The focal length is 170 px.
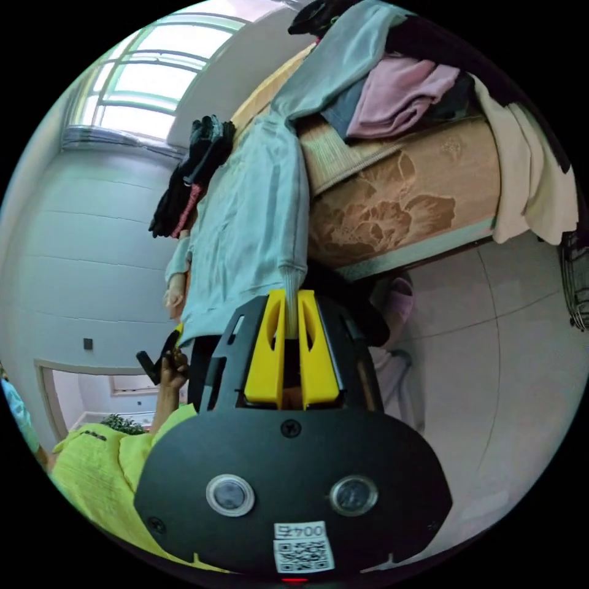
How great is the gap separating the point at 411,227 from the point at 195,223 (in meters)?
0.80

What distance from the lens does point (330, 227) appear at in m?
0.22

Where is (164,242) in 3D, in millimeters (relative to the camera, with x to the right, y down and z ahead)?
(-1310, -562, 1355)

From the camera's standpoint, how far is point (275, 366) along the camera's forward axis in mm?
70

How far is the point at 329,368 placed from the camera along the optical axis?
0.226 feet

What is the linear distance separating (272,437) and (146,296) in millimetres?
1747

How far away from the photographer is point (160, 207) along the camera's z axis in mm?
742

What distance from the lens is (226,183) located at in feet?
1.46

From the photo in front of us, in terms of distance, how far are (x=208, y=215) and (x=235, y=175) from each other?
185 millimetres

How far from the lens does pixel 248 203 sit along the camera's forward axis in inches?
11.54

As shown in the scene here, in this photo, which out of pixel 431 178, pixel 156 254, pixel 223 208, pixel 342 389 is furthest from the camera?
pixel 156 254

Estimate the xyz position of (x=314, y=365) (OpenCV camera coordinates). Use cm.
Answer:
(0.8, 2.8, 7.0)

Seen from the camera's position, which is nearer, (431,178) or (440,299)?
(431,178)

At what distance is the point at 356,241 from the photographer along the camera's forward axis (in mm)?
230

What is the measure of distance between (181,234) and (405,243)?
939mm

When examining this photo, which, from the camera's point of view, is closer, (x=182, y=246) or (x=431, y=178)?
(x=431, y=178)

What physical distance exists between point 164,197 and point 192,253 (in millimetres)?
549

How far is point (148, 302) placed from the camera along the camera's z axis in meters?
1.19

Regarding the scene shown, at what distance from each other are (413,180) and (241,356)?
0.22 m

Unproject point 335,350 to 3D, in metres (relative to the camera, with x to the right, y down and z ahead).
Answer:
(0.018, 0.023, 0.075)

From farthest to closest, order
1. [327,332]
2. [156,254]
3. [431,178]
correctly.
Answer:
[156,254] > [431,178] > [327,332]

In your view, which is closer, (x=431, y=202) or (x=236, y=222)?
(x=431, y=202)

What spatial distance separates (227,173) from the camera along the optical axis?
0.46 metres
